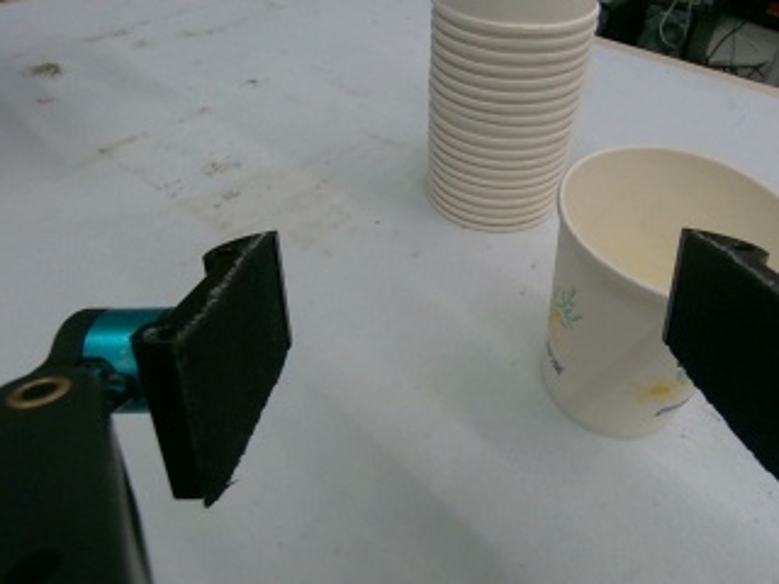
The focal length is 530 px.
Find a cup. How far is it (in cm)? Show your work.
Location: (639, 193)
Edges: (543, 374), (736, 172)
Span in the image = sqrt((736 - 543)^2 + (374 - 172)^2) = 279 px
Actual span: about 9.4 cm
Depth = focal length * actual span / span in the image = 530 * 9.4 / 279 = 17.9 cm
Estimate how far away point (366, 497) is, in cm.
17.2
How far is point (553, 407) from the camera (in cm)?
19.8
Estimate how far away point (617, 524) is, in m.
0.169
